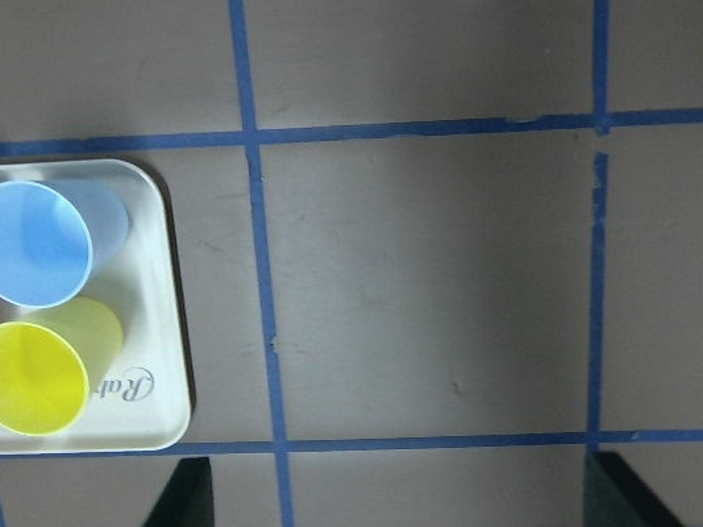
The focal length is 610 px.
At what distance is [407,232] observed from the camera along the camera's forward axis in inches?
17.18

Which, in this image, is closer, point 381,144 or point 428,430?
point 381,144

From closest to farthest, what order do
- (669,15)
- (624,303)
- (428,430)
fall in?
1. (669,15)
2. (624,303)
3. (428,430)

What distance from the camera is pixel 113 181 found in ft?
1.416

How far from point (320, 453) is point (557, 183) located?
0.271m

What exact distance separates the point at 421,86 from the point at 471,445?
0.897 feet

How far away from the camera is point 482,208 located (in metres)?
0.430

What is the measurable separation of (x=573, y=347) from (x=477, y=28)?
0.781ft

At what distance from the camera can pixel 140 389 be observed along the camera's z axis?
47.0 cm

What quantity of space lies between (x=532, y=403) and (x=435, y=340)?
0.090m

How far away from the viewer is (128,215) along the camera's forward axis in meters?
0.437

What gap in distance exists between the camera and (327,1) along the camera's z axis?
1.306 ft

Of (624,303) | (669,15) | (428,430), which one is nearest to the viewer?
(669,15)

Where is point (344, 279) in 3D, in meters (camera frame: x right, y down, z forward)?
(-0.005, 0.012, 0.447)

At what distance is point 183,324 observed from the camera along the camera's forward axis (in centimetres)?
45.9

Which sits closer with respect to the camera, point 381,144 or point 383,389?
point 381,144

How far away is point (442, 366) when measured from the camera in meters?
0.462

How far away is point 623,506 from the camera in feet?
0.414

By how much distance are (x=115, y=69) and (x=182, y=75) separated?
1.82 inches

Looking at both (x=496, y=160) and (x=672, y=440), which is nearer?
(x=496, y=160)

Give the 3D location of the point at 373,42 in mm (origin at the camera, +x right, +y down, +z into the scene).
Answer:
(14, -147, 404)

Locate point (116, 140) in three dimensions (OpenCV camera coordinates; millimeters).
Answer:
(-165, -87, 426)

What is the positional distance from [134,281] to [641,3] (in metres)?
0.397
